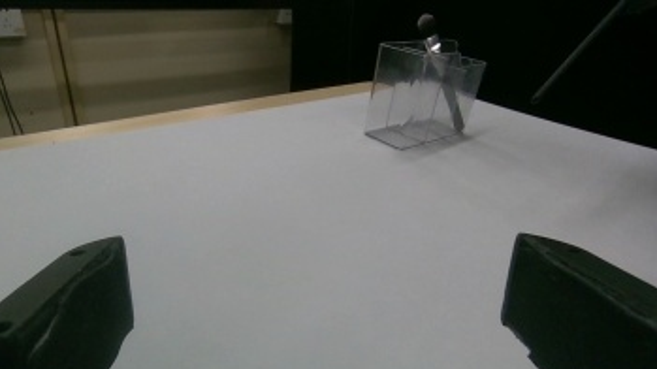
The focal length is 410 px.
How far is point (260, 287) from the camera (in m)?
0.25
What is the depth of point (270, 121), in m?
0.50
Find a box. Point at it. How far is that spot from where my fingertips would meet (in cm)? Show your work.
Where the fingertips would meet: pixel (312, 253), depth ≈ 11.4 cm
Box: pixel (418, 89), depth ≈ 41.5 cm
Forward = object depth - fingertip depth = 41.5 - 11.4 = 30.1 cm
Right of the fingertips ≈ 13.5 cm
Down from the fingertips ≈ -14.7 cm
Distance = √(forward² + right² + down²) = √(30.1² + 13.5² + (-14.7)²) = 36.1 cm
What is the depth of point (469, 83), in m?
0.46
